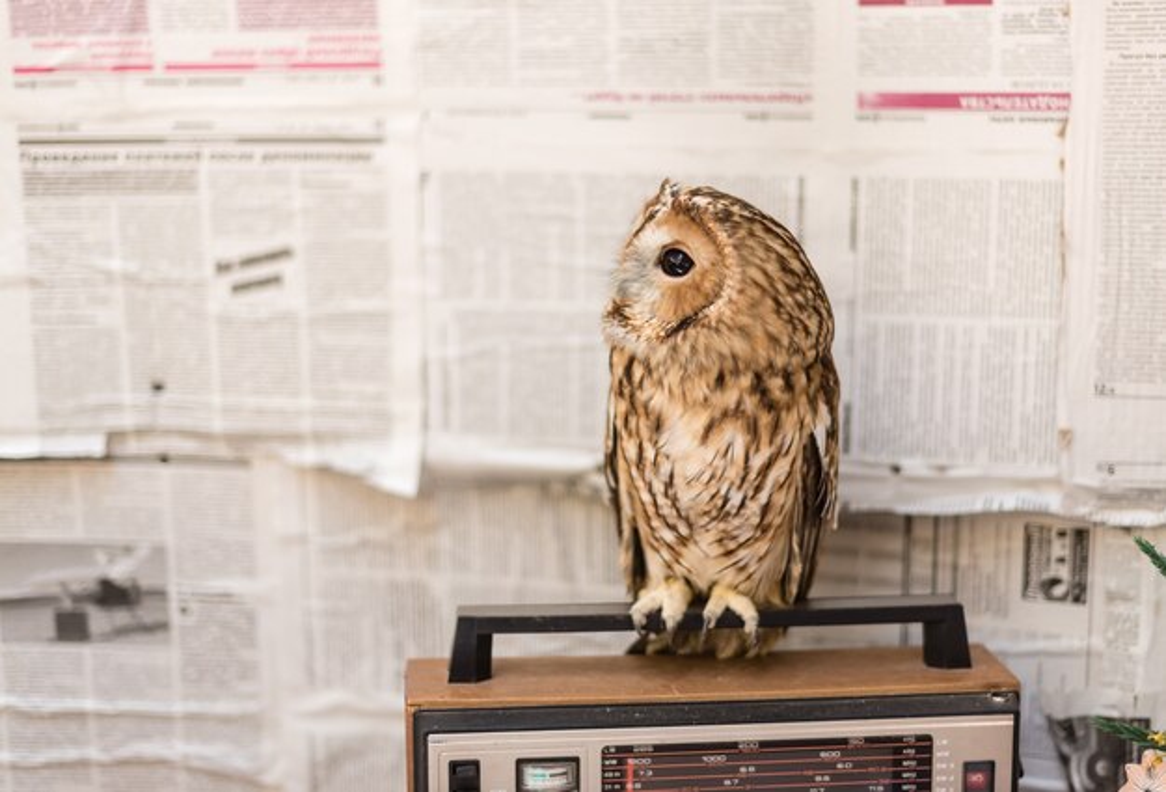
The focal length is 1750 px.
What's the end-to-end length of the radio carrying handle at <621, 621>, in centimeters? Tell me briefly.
Best guess, 31.0cm.
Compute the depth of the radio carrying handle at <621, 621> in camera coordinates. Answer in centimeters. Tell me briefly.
Looks like 106.2cm.
